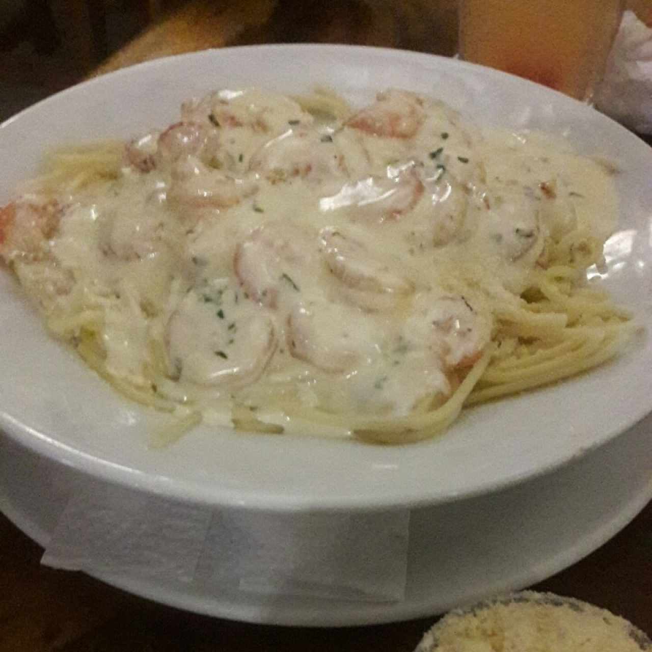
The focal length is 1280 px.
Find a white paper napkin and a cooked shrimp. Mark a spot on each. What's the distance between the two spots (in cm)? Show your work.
White paper napkin: at (232, 545), depth ≈ 42.3 cm
Cooked shrimp: at (246, 112), depth ≈ 54.4 cm
Difference across the image ≈ 16.4 cm
Depth difference = 54.4 - 42.3 = 12.1 cm
Straight-line distance = √(difference across the image² + depth difference²) = √(16.4² + 12.1²) = 20.4 cm
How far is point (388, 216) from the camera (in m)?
0.494
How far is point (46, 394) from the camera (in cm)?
43.1
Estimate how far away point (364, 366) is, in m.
0.448
